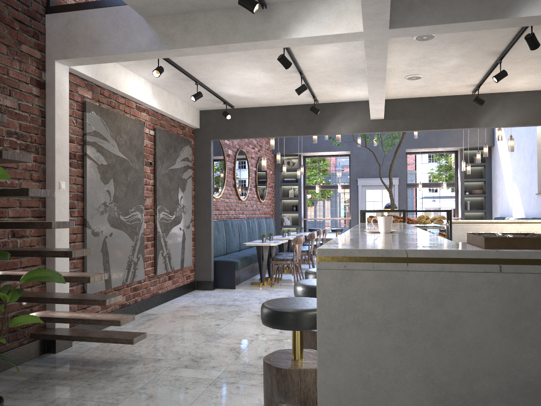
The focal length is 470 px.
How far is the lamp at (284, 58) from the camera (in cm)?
469.1
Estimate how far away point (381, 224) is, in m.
2.747
